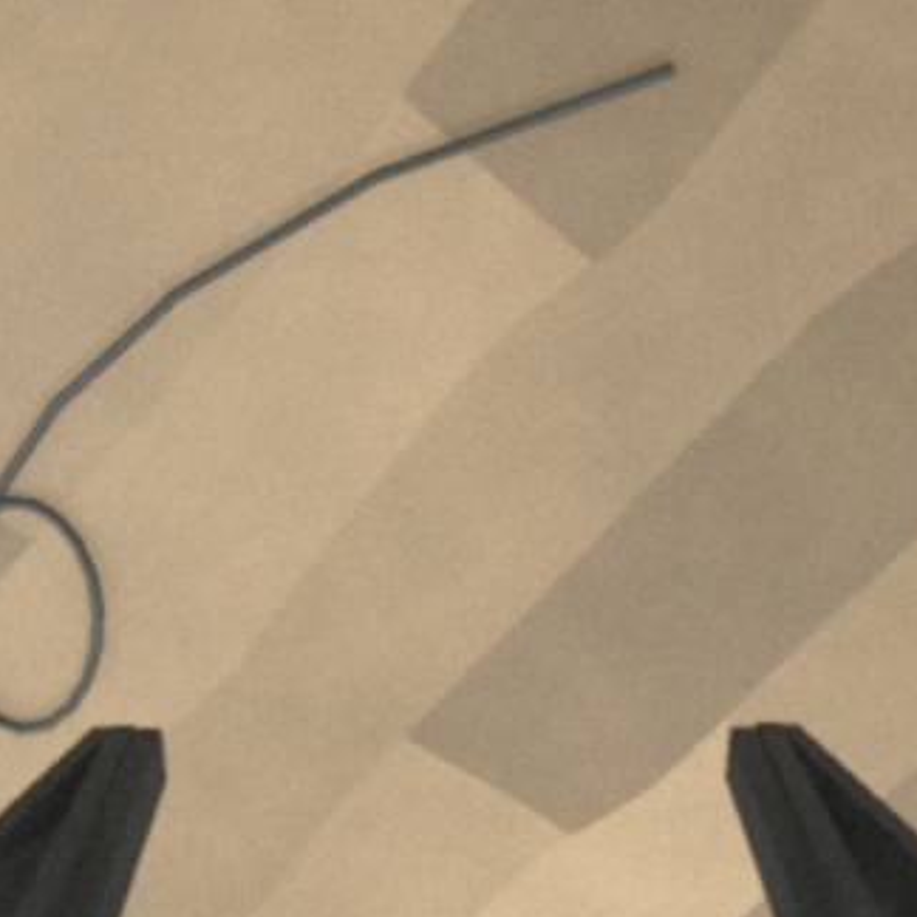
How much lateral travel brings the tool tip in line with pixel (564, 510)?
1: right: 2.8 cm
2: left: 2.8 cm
1
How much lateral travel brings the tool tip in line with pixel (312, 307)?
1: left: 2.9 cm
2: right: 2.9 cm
1
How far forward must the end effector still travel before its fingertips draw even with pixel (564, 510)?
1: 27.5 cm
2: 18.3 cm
2
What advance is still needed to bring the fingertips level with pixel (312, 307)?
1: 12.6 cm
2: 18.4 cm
2
